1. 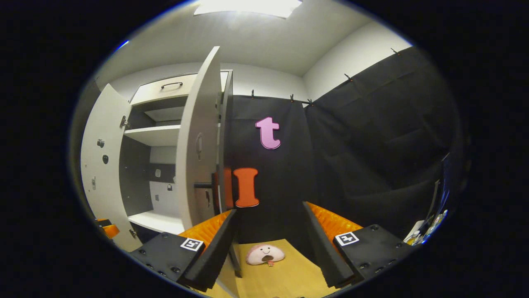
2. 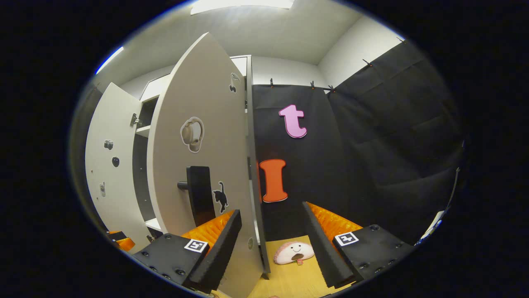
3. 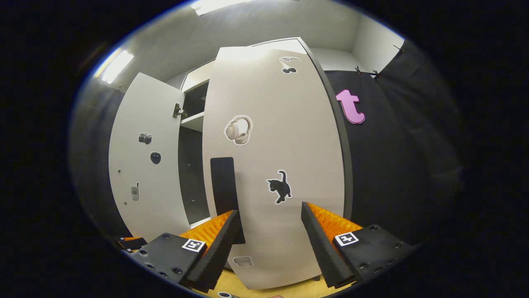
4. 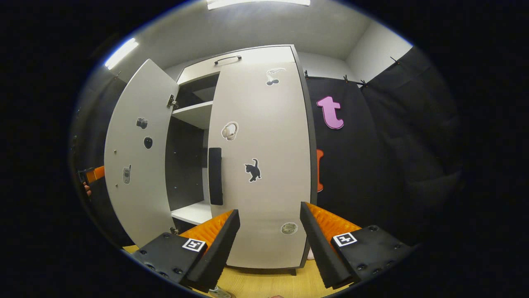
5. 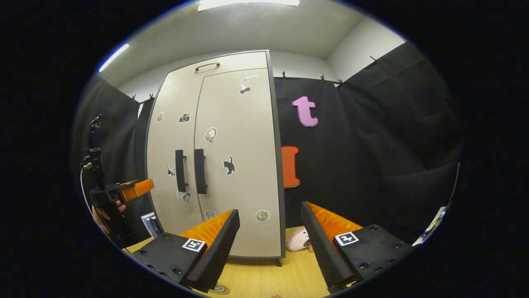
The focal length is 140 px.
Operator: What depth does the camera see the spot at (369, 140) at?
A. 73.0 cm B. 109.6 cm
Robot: A. 73.0 cm
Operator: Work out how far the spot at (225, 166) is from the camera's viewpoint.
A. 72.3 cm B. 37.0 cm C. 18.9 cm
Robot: B. 37.0 cm
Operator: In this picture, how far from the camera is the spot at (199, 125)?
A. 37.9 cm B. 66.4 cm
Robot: A. 37.9 cm
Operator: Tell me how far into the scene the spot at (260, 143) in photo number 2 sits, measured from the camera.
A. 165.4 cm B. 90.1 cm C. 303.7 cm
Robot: B. 90.1 cm
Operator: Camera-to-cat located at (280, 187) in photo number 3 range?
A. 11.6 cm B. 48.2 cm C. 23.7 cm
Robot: C. 23.7 cm
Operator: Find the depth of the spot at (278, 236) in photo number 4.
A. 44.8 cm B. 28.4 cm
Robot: B. 28.4 cm
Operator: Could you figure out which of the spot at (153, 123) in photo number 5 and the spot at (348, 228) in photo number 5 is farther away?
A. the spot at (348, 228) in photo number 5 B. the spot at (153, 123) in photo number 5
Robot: B. the spot at (153, 123) in photo number 5
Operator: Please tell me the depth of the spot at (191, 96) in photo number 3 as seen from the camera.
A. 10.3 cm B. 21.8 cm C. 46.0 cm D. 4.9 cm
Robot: C. 46.0 cm
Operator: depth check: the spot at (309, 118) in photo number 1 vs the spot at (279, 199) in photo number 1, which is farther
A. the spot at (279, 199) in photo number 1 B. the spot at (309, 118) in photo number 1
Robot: B. the spot at (309, 118) in photo number 1
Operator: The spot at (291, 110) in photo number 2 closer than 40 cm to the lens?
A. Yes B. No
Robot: B. No
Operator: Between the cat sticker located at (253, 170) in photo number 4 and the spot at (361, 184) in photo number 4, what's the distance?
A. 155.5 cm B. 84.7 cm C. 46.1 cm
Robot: B. 84.7 cm
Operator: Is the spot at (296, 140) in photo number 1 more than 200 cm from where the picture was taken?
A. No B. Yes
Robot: A. No
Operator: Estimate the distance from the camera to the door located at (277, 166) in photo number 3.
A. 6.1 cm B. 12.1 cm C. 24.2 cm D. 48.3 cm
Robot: C. 24.2 cm
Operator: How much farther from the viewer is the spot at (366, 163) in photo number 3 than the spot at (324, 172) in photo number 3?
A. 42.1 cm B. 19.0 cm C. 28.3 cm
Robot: A. 42.1 cm
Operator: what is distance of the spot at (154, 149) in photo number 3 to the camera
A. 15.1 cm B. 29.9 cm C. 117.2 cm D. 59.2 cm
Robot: B. 29.9 cm
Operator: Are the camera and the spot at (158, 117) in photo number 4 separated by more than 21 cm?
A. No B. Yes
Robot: B. Yes
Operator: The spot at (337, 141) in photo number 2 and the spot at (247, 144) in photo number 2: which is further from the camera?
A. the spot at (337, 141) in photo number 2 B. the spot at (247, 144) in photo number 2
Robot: A. the spot at (337, 141) in photo number 2
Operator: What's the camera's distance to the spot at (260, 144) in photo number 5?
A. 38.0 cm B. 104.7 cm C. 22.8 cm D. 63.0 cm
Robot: A. 38.0 cm
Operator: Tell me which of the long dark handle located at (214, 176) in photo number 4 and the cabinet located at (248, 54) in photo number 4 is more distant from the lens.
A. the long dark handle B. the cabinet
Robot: B. the cabinet
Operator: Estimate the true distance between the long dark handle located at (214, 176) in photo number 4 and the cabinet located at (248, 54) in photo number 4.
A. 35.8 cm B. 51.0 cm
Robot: B. 51.0 cm
